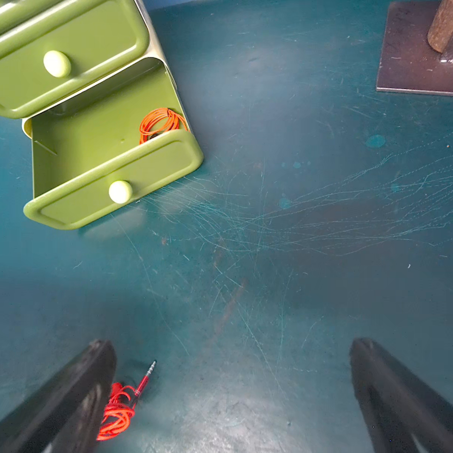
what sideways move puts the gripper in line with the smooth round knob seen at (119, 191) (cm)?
left: 12.0 centimeters

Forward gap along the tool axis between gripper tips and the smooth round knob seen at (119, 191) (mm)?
200 millimeters

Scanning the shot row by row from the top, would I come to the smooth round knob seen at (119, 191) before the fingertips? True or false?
true

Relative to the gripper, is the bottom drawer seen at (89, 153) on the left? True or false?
true

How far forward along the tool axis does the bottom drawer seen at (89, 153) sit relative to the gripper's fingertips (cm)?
30.0 centimeters

